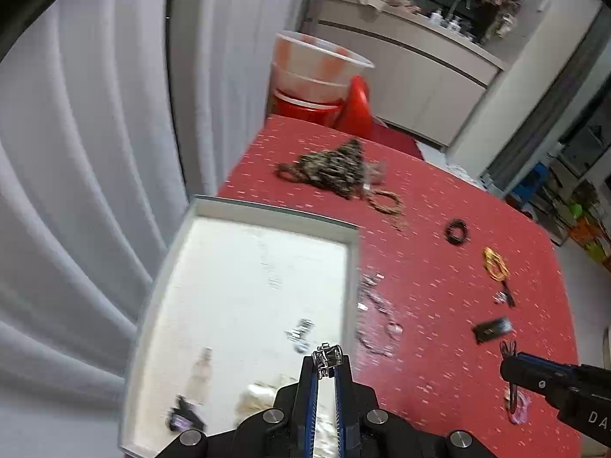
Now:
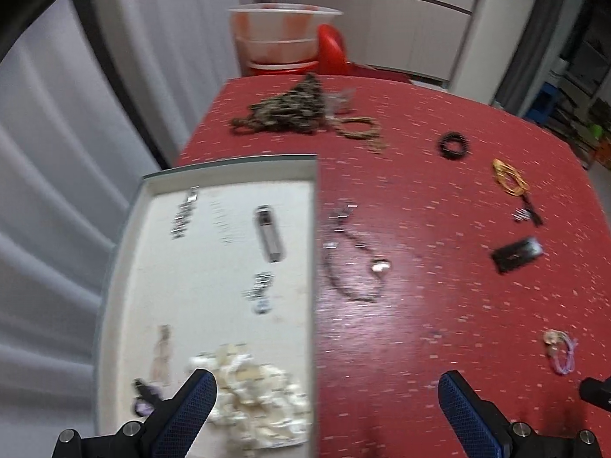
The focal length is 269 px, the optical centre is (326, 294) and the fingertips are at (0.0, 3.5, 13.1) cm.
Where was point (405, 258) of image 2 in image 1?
[411, 324]
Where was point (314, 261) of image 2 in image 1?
[349, 318]
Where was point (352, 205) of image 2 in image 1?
[379, 275]
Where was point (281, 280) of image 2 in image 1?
[319, 327]
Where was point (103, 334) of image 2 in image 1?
[140, 343]
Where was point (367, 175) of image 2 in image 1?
[389, 249]
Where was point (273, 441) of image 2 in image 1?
out of view
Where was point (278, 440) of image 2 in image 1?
[316, 457]
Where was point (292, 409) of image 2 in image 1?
[325, 433]
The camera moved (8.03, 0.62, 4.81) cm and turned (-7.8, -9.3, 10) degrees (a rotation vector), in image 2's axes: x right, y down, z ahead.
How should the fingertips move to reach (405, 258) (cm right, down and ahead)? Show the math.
Match in image 1: (411, 324)
Lens distortion: small
With the camera's turn undone = (411, 324) rotated by (7.8, 9.3, -10) degrees = (463, 268)
Parallax in x = 463 - 405 = 58 px
Pixels from centre = 463 - 326 = 137 px
Depth = (focal length * move right - pixels from centre * move ahead) / parallax = (269 * 8.03 - 137 * 4.81) / 58 = (2160.07 - 658.97) / 58 = 1501.1 / 58 = 25.9 cm
Right of the camera ~ 7.8 cm
Down from the camera ~ -3.6 cm
From the fingertips = (right, down, depth) - fingertips = (7.8, -3.6, 25.9) - (0.0, 3.5, 13.1) = (7.8, -7.1, 12.8) cm
Between the fingers? no
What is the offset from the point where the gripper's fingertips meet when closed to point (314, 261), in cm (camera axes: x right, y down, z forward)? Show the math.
Match in image 1: (349, 318)
Lens distortion: small
With the camera's turn undone = (349, 318) rotated by (7.8, 9.3, -10) degrees = (394, 273)
Parallax in x = 394 - 314 = 80 px
Pixels from centre = 394 - 326 = 68 px
Depth = (focal length * move right - pixels from centre * move ahead) / parallax = (269 * 8.03 - 68 * 4.81) / 80 = (2160.07 - 327.08) / 80 = 1832.99 / 80 = 22.9 cm
Right of the camera = (x - centre x) * depth / focal length = (314 - 326) * 22.9 / 269 = -1.0 cm
Down from the camera = (y - centre y) * depth / focal length = (261 - 294) * 22.9 / 269 = -2.8 cm
From the fingertips = (right, down, depth) - fingertips = (-1.0, -2.8, 22.9) - (0.0, 3.5, 13.1) = (-1.0, -6.3, 9.8) cm
Between the fingers? no
